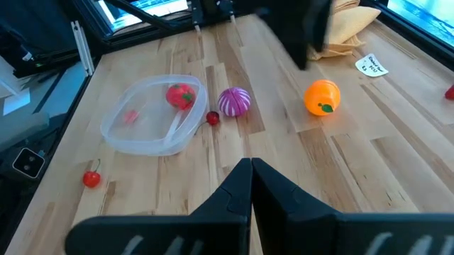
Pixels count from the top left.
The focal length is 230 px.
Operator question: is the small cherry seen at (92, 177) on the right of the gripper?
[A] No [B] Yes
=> [A] No
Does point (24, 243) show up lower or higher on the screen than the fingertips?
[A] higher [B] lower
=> [B] lower
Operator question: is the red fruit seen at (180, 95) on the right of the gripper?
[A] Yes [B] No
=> [B] No
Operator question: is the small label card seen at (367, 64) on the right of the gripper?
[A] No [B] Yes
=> [B] Yes
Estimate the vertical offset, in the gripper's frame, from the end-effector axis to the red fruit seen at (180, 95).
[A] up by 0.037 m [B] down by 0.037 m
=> [B] down by 0.037 m
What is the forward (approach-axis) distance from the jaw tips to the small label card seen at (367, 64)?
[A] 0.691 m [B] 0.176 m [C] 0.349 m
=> [C] 0.349 m
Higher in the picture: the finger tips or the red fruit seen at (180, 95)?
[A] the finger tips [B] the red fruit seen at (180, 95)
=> [B] the red fruit seen at (180, 95)
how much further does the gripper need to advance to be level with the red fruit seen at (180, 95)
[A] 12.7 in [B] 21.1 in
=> [A] 12.7 in
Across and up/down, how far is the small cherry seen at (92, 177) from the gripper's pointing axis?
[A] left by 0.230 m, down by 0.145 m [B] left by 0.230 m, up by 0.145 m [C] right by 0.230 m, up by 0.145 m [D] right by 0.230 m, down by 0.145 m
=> [A] left by 0.230 m, down by 0.145 m
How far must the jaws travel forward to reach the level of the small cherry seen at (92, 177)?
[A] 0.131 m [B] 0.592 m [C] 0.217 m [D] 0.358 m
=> [C] 0.217 m
